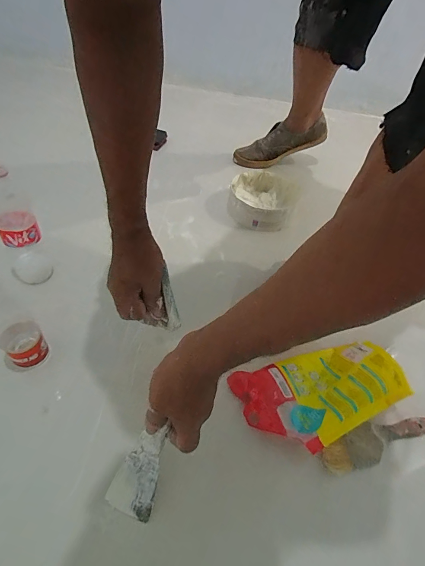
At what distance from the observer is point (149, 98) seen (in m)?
0.391

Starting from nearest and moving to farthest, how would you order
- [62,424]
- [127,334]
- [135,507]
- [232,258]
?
[135,507], [62,424], [127,334], [232,258]

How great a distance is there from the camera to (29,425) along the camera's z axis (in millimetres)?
466

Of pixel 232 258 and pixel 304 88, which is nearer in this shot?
pixel 232 258

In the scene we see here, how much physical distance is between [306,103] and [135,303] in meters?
0.744

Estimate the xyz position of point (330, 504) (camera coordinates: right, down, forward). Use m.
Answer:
(0.157, 0.296, 0.434)

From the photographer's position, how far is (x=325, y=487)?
0.445 metres

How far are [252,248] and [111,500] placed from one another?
1.779 ft

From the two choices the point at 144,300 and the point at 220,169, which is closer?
the point at 144,300

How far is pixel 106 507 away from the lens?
1.384ft

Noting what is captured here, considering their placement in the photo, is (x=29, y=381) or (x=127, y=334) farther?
(x=127, y=334)

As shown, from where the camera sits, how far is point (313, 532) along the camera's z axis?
41.4cm

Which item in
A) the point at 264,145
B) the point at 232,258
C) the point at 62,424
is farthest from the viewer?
the point at 264,145

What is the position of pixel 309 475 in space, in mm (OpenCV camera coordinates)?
(134, 266, 451)

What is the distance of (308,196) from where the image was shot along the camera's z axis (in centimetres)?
108.9

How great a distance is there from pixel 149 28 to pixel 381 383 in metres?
0.547

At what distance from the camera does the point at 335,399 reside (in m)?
0.490

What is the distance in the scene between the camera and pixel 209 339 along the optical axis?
1.048 ft

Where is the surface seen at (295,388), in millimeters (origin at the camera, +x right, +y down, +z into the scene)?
(132, 167, 515)

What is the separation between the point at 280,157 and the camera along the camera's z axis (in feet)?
3.287

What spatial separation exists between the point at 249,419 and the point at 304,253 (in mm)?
303

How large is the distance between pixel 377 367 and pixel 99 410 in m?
0.436

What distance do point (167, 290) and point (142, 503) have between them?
26.9 cm
